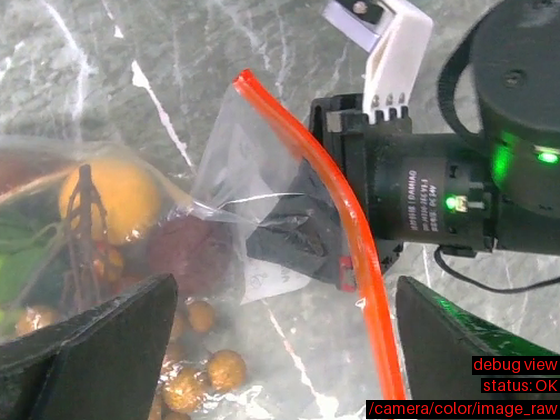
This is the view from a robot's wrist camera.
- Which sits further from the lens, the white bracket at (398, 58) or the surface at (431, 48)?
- The surface at (431, 48).
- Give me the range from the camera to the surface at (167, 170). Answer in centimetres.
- 33.0 cm.
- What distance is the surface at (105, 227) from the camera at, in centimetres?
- 27.5 cm.
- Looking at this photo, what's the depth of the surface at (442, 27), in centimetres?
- 38.5 cm.
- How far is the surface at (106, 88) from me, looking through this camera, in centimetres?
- 33.2 cm.
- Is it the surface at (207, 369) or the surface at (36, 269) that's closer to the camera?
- The surface at (36, 269).
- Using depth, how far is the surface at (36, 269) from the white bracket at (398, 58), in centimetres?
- 23.1 cm.
